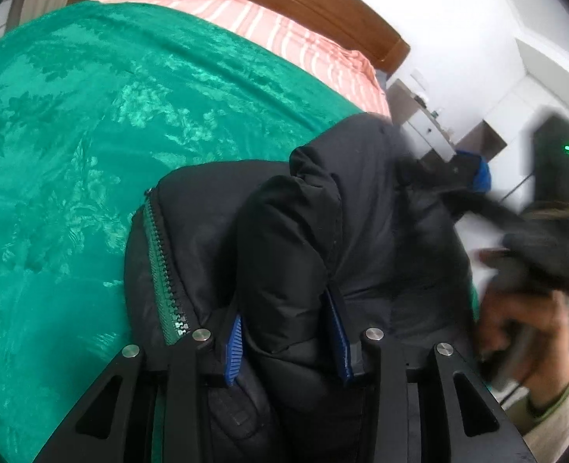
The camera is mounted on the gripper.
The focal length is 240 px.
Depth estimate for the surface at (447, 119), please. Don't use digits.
One hundred ninety-three centimetres.
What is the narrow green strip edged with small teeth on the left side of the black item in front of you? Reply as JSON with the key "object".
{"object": "zipper"}
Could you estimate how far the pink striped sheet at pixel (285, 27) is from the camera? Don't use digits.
One hundred one centimetres.
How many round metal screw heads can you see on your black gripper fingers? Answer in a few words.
Four screw heads
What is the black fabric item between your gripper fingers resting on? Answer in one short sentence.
The black fabric item is resting on a green patterned cloth.
